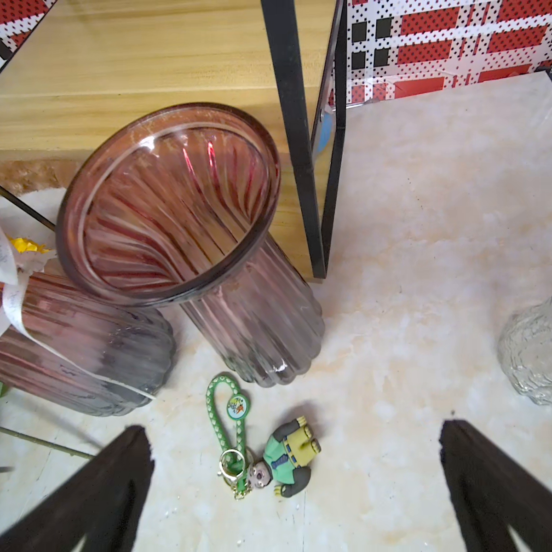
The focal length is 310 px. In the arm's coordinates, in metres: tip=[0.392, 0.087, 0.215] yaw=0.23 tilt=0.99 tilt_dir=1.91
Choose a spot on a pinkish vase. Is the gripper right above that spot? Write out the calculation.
Pinkish vase: pixel (172, 196)
Spot straight below the gripper: (331, 455)
Error right in the image: about -0.069 m
Error up in the image: about 0.112 m
Image right, in the arm's axes = (cos(yaw), sin(yaw)) = (cos(0.23), sin(0.23)) = (0.974, 0.228)
Image up, in the arm's axes = (-sin(yaw), cos(yaw)) = (-0.228, 0.974)
Move = error right * image right + error up * image up = -0.069 * (0.974, 0.228) + 0.112 * (-0.228, 0.974) = (-0.093, 0.093) m
Goal = tip + move = (0.392, 0.087) + (-0.093, 0.093) = (0.299, 0.180) m
Length of the move = sqrt((-0.093)^2 + 0.093^2) = 0.132 m
Lined up (within 0.02 m)? 0.132 >= 0.02, so no
